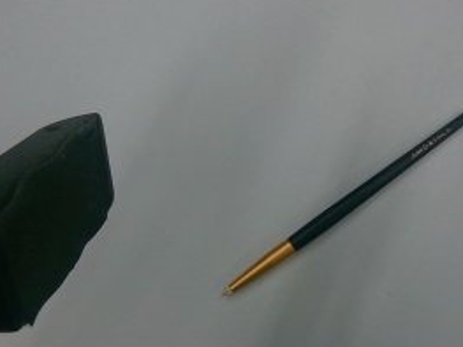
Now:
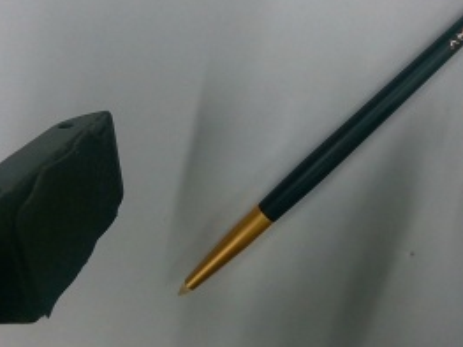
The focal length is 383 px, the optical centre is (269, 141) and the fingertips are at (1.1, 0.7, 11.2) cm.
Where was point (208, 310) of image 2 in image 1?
[240, 319]
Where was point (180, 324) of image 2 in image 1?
[216, 325]
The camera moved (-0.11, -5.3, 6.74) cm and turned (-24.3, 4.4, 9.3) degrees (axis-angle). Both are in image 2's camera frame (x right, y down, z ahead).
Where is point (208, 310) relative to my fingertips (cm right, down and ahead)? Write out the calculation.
In image 1: (240, 319)
Lens distortion: small
Without the rotation = (240, 319) rotated by (24.3, -4.4, -9.3) degrees = (228, 151)
Parallax in y = 151 - 310 = -159 px
Pixels from centre = 151 - 141 = 10 px
Depth = (focal length × move down - pixels from centre × move ahead) / parallax = (383 × (-5.3) - 10 × 6.74) / (-159) = (-2029.9 - 67.4) / (-159) = -2097.3 / (-159) = 13.2 cm
Right of the camera = (x - centre x) × depth / focal length = (208 - 269) × 13.2 / 383 = -2.1 cm
Down from the camera = (y - centre y) × depth / focal length = (310 - 141) × 13.2 / 383 = 5.8 cm
From the fingertips = (right, down, depth) - fingertips = (-2.1, 5.8, 13.2) - (1.1, 0.7, 11.2) = (-3.2, 5.1, 2.0) cm
Between the fingers? no
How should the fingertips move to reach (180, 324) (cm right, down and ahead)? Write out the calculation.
In image 1: (216, 325)
Lens distortion: small
Without the rotation = (216, 325) rotated by (24.3, -4.4, -9.3) degrees = (208, 159)
Parallax in y = 159 - 324 = -165 px
Pixels from centre = 159 - 141 = 18 px
Depth = (focal length × move down - pixels from centre × move ahead) / parallax = (383 × (-5.3) - 18 × 6.74) / (-165) = (-2029.9 - 121.32) / (-165) = -2151.22 / (-165) = 13.0 cm
Right of the camera = (x - centre x) × depth / focal length = (180 - 269) × 13.0 / 383 = -3.0 cm
Down from the camera = (y - centre y) × depth / focal length = (324 - 141) × 13.0 / 383 = 6.2 cm
From the fingertips = (right, down, depth) - fingertips = (-3.0, 6.2, 13.0) - (1.1, 0.7, 11.2) = (-4.1, 5.5, 1.8) cm
Between the fingers? no
